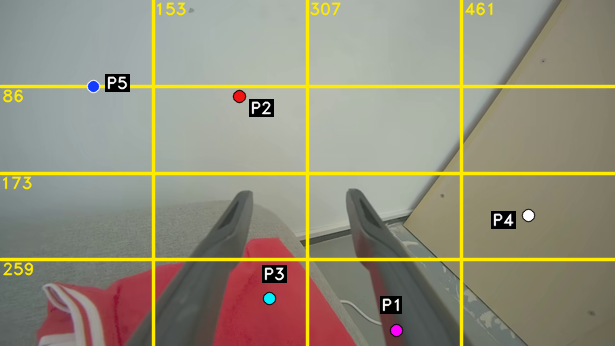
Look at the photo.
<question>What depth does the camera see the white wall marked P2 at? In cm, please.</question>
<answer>About 36.6 cm.</answer>
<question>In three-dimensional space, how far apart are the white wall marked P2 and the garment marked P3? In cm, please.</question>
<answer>About 29.6 cm.</answer>
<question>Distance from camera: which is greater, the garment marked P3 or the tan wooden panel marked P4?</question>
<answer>The tan wooden panel.</answer>
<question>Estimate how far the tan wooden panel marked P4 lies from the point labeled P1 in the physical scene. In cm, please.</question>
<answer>About 84.1 cm.</answer>
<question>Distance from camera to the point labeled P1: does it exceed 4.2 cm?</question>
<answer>Yes.</answer>
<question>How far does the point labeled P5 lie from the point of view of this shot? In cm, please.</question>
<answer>About 27.5 cm.</answer>
